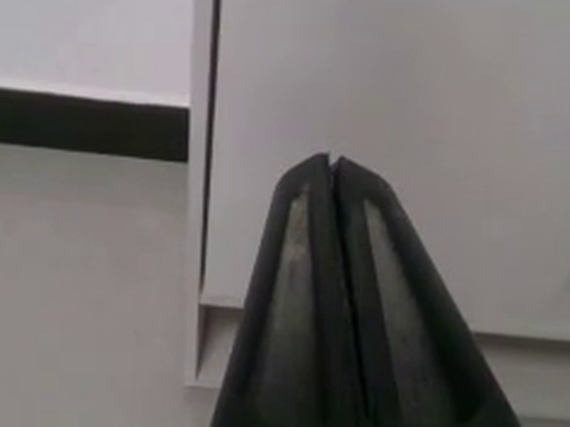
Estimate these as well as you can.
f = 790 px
Prompt: Depth of the spot at <385, 124> from the viewer?
[1] 319 mm
[2] 221 mm
[3] 461 mm
Response: 3

Prompt: What depth would a depth sensor at the camera report for the spot at <134, 281>?
[1] 380 mm
[2] 188 mm
[3] 770 mm
Response: 3

Prompt: How far is the spot at <479, 109> from me, looking through this camera?
[1] 748 mm
[2] 453 mm
Response: 2

Prompt: Please give distance of the spot at <134, 223> from the spot at <479, 109>.
[1] 240 mm
[2] 1610 mm
[3] 854 mm
[4] 452 mm
Response: 4

Prompt: More than 200 mm between the camera and the spot at <305, 39>?
[1] Yes
[2] No
Response: 1

Prompt: Depth-wise, which is further back, the spot at <334, 83> or the spot at <56, 61>?
[1] the spot at <334, 83>
[2] the spot at <56, 61>
Response: 2

Prompt: In this picture, how far from the camera is the spot at <134, 223>?
[1] 809 mm
[2] 1323 mm
[3] 495 mm
[4] 2162 mm
Response: 1

